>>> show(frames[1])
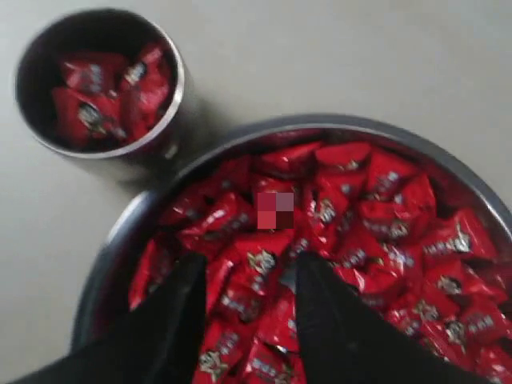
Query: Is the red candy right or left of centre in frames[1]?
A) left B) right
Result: B)
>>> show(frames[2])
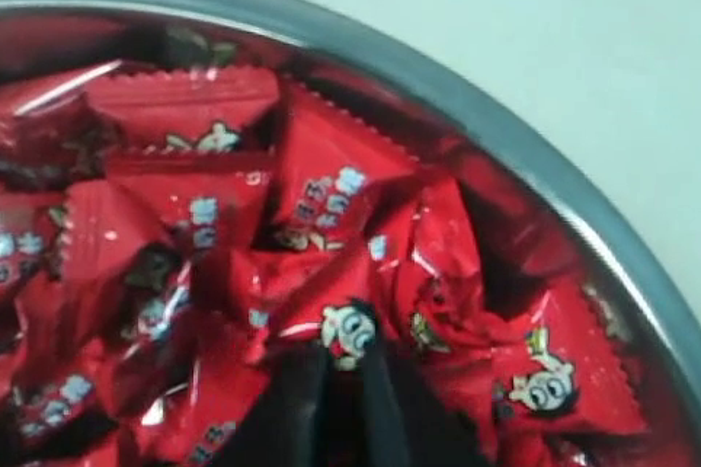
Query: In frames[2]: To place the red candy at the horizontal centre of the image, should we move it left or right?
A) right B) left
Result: A)
